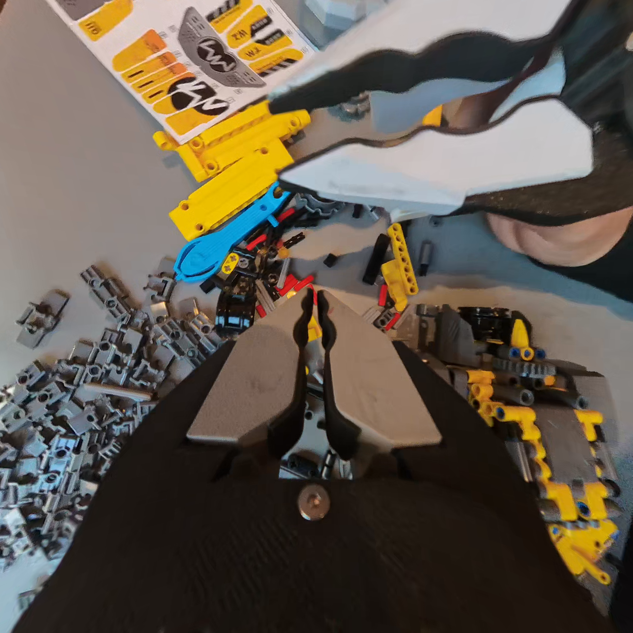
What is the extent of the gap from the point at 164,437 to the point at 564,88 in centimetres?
17.4

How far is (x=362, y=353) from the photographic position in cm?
9.0

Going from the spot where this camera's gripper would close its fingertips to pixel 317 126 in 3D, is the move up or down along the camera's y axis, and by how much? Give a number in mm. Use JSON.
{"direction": "up", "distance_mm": 128}

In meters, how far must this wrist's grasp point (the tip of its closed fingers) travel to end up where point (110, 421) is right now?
0.151

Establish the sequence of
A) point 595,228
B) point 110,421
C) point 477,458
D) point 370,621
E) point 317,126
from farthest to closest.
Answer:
point 317,126
point 110,421
point 595,228
point 477,458
point 370,621

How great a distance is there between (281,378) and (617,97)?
0.138m

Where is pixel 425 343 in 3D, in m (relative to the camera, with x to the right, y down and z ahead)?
(0.086, 0.021, 0.209)

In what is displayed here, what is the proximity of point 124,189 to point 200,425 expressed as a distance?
18.9 centimetres

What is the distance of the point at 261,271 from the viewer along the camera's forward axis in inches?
7.36

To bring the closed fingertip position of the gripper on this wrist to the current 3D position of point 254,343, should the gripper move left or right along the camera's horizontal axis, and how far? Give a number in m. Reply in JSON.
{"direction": "left", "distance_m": 0.022}

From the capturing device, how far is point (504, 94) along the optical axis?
11.7 cm

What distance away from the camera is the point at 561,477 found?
0.121 meters

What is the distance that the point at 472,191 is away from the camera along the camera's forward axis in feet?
0.290

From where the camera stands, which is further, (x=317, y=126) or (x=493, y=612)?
(x=317, y=126)

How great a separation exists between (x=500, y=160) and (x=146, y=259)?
0.200 m

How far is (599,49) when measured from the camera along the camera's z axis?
8.6cm

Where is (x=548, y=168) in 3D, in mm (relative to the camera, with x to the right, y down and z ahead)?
(76, -48, 86)

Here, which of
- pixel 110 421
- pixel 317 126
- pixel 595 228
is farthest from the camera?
pixel 317 126

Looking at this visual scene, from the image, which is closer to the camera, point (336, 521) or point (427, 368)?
point (336, 521)

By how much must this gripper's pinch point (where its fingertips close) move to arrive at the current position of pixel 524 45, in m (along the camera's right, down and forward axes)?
(0.066, -0.072, -0.068)

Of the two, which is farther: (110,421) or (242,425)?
(110,421)

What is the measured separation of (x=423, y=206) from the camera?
9.8cm

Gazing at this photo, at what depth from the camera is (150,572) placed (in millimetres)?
42

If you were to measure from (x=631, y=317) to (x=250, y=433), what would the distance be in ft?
1.119

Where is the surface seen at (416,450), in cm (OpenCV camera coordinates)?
(2.3, 3.2, 6.2)

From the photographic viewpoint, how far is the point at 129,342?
0.169 meters

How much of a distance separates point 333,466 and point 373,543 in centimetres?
16.2
